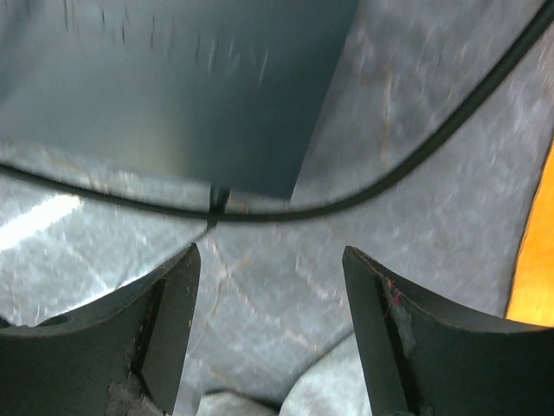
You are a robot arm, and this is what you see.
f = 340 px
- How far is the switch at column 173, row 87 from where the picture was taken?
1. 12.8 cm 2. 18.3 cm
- 1.
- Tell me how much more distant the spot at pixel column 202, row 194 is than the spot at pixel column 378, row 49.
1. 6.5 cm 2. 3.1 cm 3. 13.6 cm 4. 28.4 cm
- 2.
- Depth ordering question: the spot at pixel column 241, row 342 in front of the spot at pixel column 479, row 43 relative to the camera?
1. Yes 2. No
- 2.
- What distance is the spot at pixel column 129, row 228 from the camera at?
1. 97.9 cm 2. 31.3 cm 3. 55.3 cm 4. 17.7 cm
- 4.
